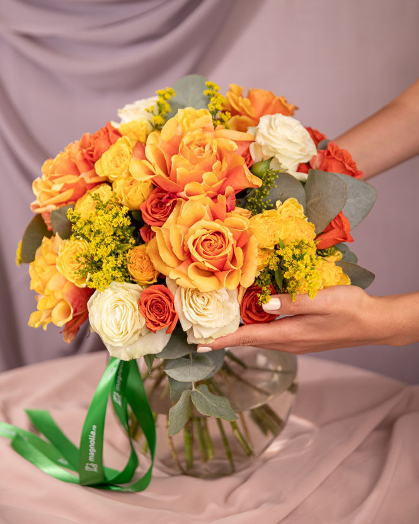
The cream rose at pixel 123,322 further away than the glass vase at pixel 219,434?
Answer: no
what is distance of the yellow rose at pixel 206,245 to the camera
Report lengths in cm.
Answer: ~65.0cm
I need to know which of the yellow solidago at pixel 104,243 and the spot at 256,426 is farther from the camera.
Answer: the spot at 256,426
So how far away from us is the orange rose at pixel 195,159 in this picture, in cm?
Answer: ~67.5cm
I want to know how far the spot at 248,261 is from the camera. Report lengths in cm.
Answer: ~66.4cm
